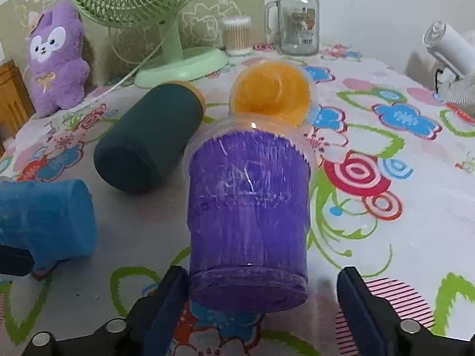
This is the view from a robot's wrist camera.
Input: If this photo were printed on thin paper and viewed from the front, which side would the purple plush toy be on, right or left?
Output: Left.
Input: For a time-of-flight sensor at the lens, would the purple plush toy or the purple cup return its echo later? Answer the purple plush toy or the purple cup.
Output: The purple plush toy.
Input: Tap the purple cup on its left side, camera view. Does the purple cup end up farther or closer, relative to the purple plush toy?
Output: Farther.
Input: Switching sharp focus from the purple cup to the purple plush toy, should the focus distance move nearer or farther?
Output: Farther.
